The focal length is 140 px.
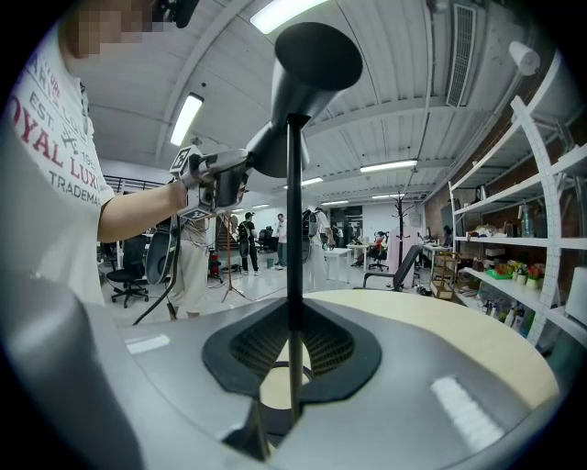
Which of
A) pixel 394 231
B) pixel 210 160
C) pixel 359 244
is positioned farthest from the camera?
pixel 359 244

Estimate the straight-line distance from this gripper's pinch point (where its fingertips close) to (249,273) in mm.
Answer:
3814

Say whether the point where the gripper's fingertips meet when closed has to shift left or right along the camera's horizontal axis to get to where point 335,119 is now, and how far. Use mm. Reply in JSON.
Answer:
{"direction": "right", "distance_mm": 630}

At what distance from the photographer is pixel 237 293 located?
2.30 m

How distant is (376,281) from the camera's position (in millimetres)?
2895

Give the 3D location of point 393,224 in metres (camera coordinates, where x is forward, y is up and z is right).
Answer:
(4.228, 0.241, 3.399)

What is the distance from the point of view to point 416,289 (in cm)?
195.0

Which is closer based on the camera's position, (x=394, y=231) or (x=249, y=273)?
(x=394, y=231)

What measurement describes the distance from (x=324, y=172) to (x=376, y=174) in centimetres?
158.2

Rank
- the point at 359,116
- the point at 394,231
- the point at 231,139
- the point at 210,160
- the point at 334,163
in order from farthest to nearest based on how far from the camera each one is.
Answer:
the point at 334,163
the point at 231,139
the point at 394,231
the point at 359,116
the point at 210,160

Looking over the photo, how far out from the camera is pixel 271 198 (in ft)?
15.28

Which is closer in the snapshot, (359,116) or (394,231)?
(359,116)

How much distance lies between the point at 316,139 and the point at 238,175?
2820 mm

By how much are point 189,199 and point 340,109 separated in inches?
95.07

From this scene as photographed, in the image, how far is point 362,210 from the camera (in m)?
4.60

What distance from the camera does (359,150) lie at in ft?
8.56

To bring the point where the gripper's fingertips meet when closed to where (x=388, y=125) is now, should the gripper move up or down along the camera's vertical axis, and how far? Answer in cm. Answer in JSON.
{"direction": "up", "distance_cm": 184.7}

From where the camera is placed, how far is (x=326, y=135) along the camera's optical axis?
2.27 metres

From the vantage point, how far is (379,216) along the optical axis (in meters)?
4.38

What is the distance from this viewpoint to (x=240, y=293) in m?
2.17

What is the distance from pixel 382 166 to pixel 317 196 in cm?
260.2

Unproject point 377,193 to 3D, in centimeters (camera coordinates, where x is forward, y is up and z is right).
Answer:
(429.5, 132.2, 284.3)

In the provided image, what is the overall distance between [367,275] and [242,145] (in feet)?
10.49

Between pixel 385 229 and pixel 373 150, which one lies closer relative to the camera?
pixel 373 150

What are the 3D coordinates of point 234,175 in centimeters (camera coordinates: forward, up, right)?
(24.8, 10.9, -12.0)

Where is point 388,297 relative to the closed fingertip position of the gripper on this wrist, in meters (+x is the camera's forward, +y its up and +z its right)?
(0.491, -0.293, 0.490)

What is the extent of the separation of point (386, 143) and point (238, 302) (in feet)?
13.30
